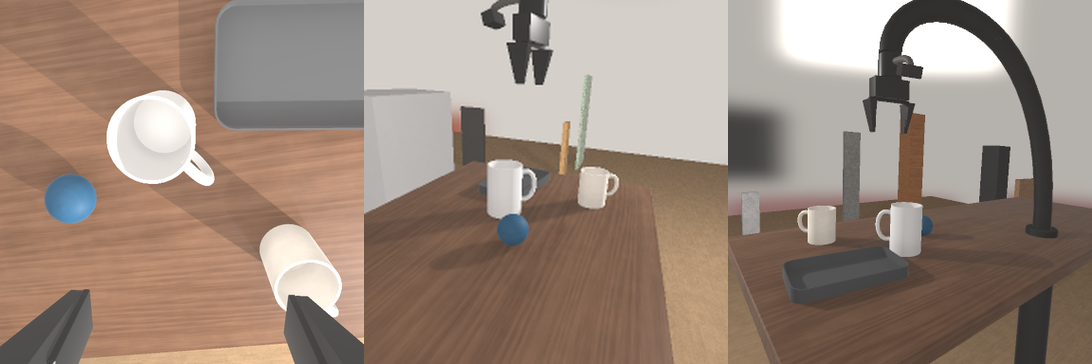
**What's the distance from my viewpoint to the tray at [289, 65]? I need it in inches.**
13.6in

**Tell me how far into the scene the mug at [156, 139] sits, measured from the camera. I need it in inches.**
14.8in

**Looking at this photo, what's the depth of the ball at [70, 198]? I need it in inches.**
13.7in

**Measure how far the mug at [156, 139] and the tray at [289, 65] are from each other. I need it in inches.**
6.4in

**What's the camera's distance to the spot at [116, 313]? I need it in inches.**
18.0in

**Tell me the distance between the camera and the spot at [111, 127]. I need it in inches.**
10.5in

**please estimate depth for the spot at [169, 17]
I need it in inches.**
13.4in

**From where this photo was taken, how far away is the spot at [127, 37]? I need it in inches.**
13.7in

